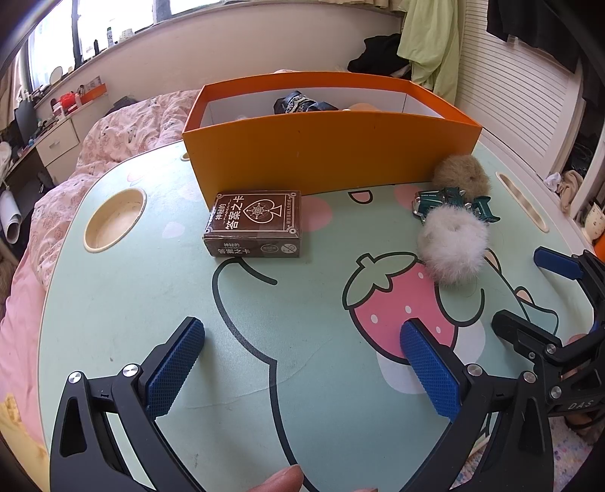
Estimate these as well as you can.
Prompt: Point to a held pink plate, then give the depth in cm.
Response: I can't answer that: there isn't a held pink plate in the photo.

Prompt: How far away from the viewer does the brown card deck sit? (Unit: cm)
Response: 12.7 centimeters from the camera.

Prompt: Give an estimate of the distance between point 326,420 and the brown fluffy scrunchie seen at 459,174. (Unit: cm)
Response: Approximately 18.6 centimeters.

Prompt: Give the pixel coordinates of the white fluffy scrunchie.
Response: 452,248

